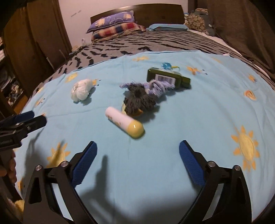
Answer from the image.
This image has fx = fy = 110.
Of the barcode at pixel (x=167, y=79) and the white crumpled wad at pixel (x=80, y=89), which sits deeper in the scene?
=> The white crumpled wad.
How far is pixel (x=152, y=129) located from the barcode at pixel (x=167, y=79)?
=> 94 mm.
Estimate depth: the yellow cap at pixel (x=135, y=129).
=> 132 mm.
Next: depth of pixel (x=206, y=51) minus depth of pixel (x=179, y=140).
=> 245 mm.
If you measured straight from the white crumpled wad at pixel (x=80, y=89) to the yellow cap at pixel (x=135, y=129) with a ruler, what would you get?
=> 165 mm.
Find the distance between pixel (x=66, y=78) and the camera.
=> 370 mm.
